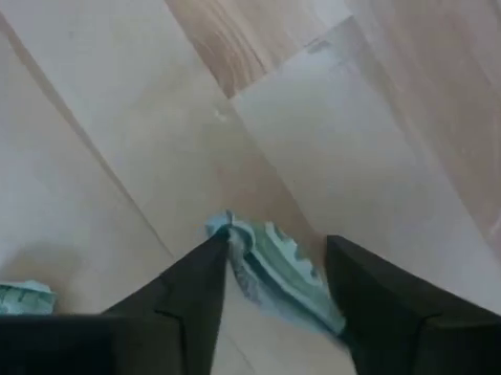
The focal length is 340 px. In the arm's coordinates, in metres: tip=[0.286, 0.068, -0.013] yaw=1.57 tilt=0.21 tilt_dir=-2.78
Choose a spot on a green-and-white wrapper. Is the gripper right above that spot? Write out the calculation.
Green-and-white wrapper: at (277, 272)
Going straight down, the gripper lands at: (277, 245)
Offset right in the picture ≈ 0.000 m
Offset up in the picture ≈ -0.004 m
Picture right, in the arm's axes = (cos(yaw), sin(yaw)) = (cos(1.57), sin(1.57)) = (0.001, 1.000)
Picture up, in the arm's axes = (-sin(yaw), cos(yaw)) = (-1.000, 0.001)
Move = offset right · picture right + offset up · picture up = 0.000 · (0.001, 1.000) + (-0.004) · (-1.000, 0.001) = (0.004, 0.000) m
New position = tip + move = (0.286, 0.068) + (0.004, 0.000) = (0.290, 0.068) m
Distance to move = √(0.004² + 0.000²) = 0.004 m
Lined up (within 0.02 m)? 0.004 < 0.02, so yes
